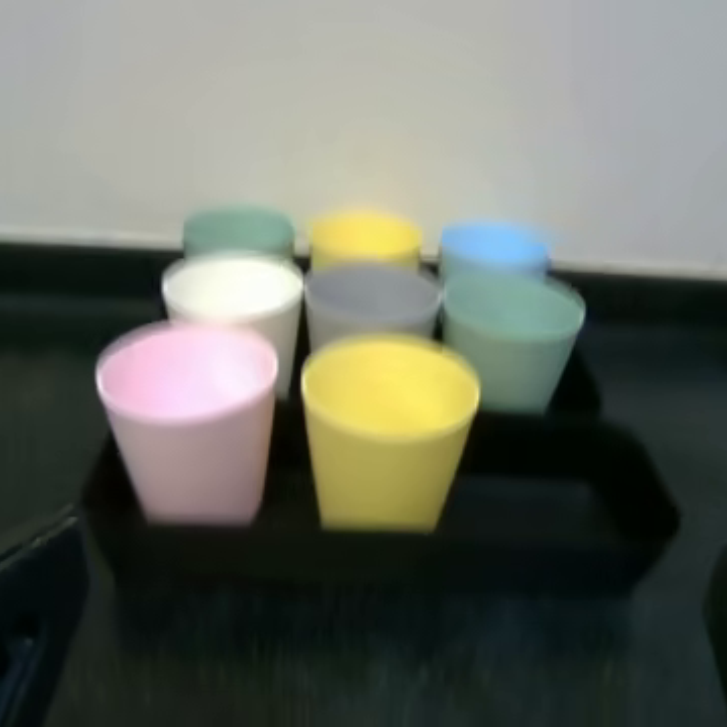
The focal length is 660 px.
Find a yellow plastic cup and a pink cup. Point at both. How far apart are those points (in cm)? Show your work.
Yellow plastic cup: pixel (388, 384), depth ≈ 31.5 cm
Pink cup: pixel (186, 374), depth ≈ 30.0 cm
Difference across the image ≈ 9.3 cm
Depth difference = 31.5 − 30.0 = 1.5 cm
Total distance = √(difference across the image² + depth difference²) = √(9.3² + 1.5²) = 9.4 cm
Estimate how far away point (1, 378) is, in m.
0.406
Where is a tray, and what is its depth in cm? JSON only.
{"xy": [576, 542], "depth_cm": 26.9}
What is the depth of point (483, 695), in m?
0.250
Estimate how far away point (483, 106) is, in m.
0.436
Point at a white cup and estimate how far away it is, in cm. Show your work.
Location: (227, 289)
Opposite edges: (168, 311), (298, 329)
Apparent span = √((298 − 168)² + (329 − 311)²) = 131 px
Real span ≈ 7.0 cm
Distance from the camera = focal length × real span ÷ apparent span = 660 × 7.0 ÷ 131 = 35.3 cm
